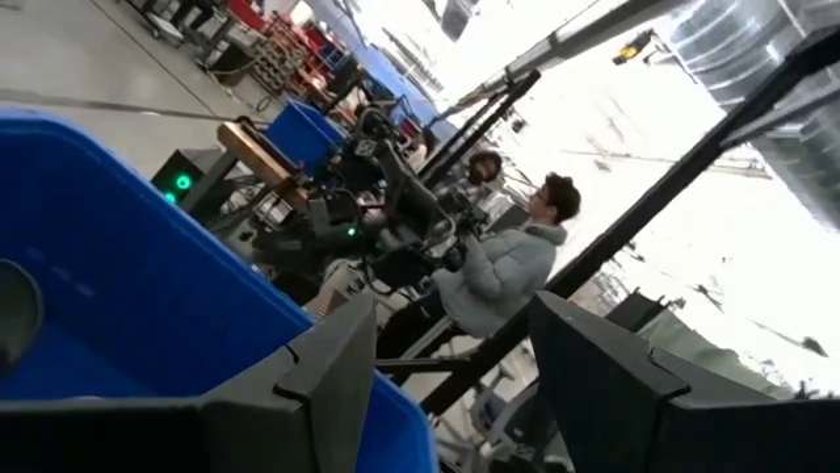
[INFO] the dark slide z-depth: 35.9 cm
[INFO] the dark slide lateral displacement: left: 35.3 cm
